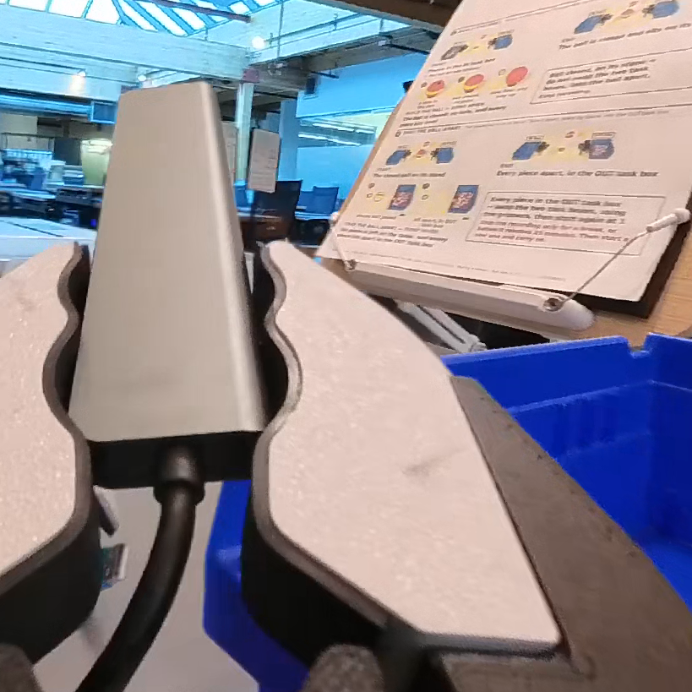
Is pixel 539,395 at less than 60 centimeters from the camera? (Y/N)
Y.
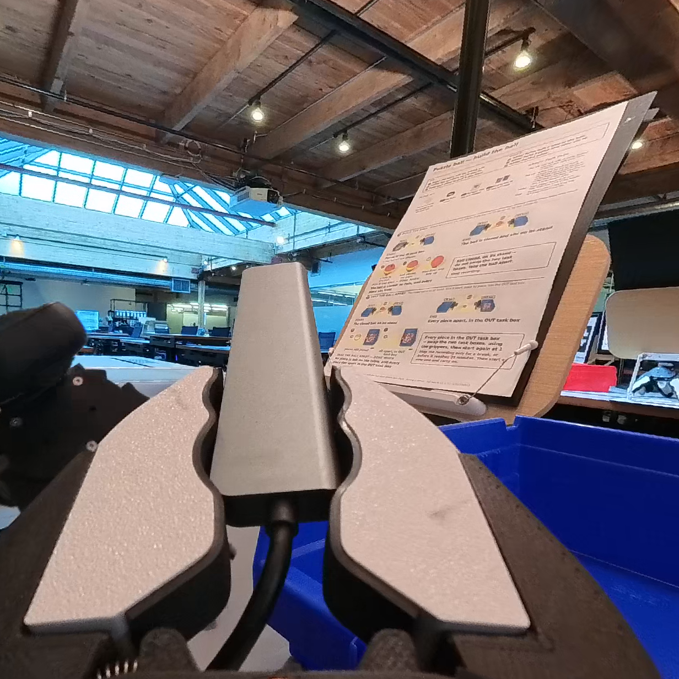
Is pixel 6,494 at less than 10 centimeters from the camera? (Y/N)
N.
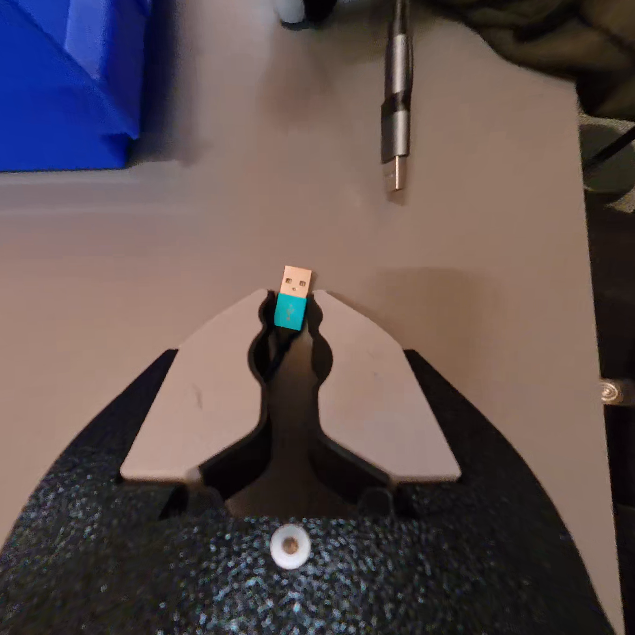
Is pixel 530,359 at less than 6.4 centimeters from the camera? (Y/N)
N.
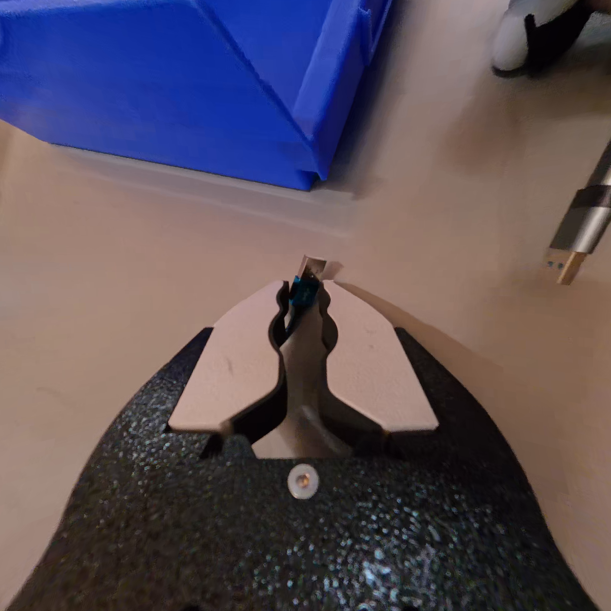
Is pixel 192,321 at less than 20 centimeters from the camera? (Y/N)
Y.
